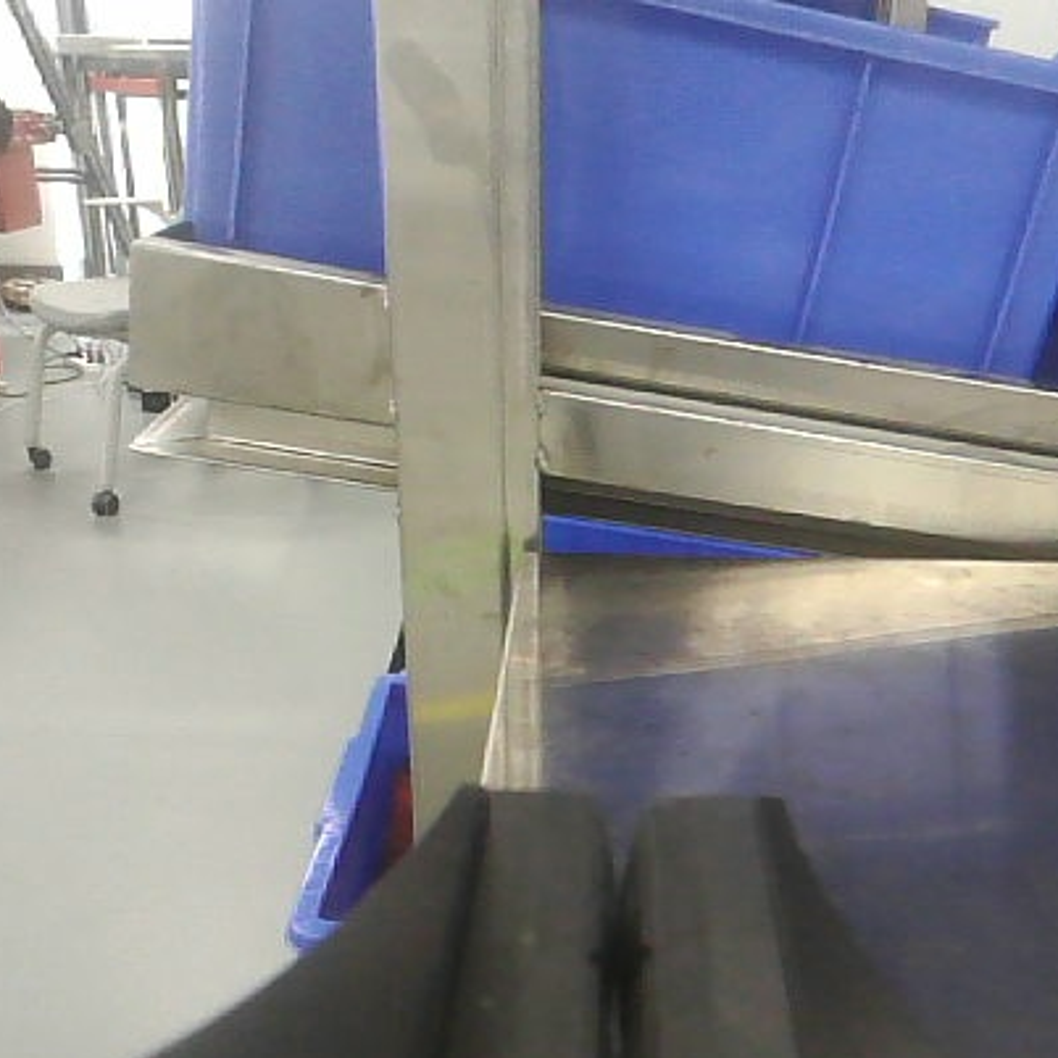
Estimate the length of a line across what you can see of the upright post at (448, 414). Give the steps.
True span ≈ 6.4 cm
Opposite edges: (396, 414), (535, 414)
Span in pixels = 535 − 396 = 139 px
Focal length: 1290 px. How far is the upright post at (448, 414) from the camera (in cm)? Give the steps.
Depth = focal length × true span / span in pixels = 1290 × 6.4 / 139 = 59.4 cm
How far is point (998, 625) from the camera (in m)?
0.537
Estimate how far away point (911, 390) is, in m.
0.643
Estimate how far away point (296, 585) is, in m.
2.292
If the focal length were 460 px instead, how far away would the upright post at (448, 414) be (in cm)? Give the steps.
Depth = focal length × true span / span in pixels = 460 × 6.4 / 139 = 21.2 cm
